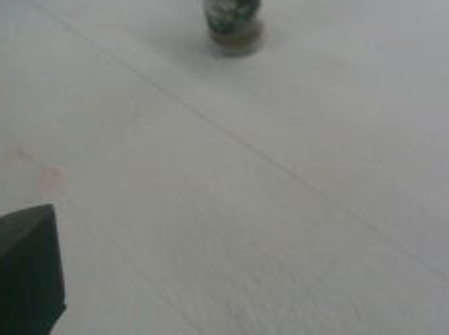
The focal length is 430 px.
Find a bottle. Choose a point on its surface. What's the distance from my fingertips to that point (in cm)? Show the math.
Where the fingertips would meet: at (266, 218), depth ≈ 11.2 cm
Bottle: at (232, 4), depth ≈ 25.7 cm
Ahead = object depth - fingertip depth = 25.7 - 11.2 = 14.5 cm
Right of the fingertips ≈ -0.9 cm
Down from the fingertips ≈ -12.1 cm
Straight-line distance = √(ahead² + right² + down²) = √(14.5² + (-0.9)² + (-12.1)²) = 18.9 cm
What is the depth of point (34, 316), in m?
0.077
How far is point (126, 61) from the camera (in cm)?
30.0
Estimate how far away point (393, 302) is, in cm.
18.8
